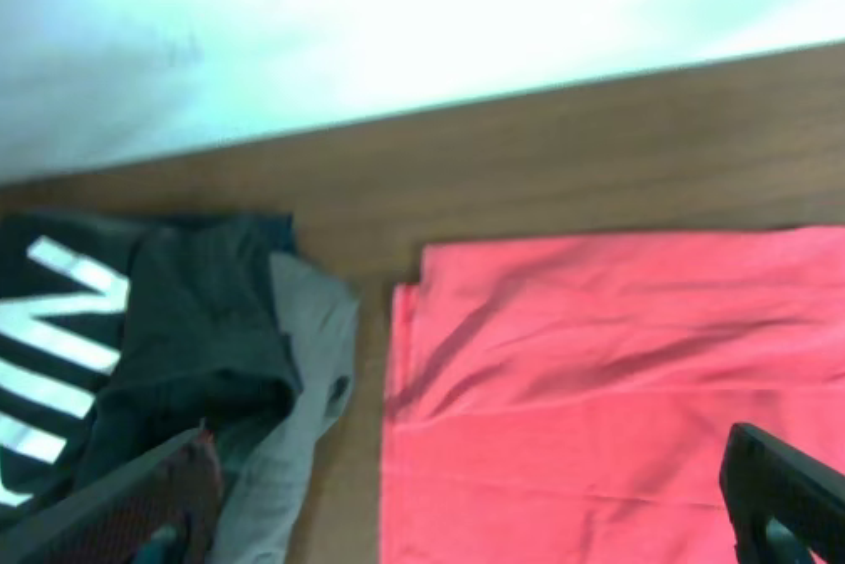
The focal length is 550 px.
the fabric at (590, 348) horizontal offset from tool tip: 0.097 m to the right
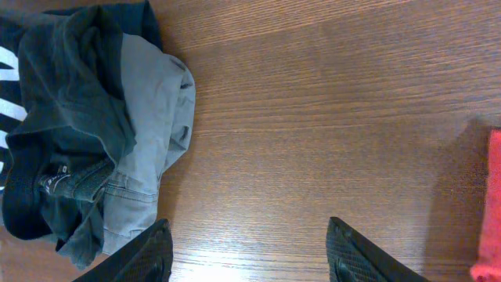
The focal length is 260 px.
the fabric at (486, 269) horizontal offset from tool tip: 0.203 m to the right
